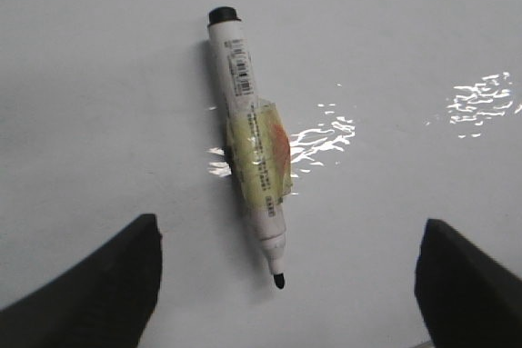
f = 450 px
the white marker seen at column 257, row 138 lateral offset from the jaws ... Left by 1.3 centimetres.
forward gap from the gripper tips along the gripper's pointing direction to the white marker seen at column 257, row 138 ... 8.5 centimetres.
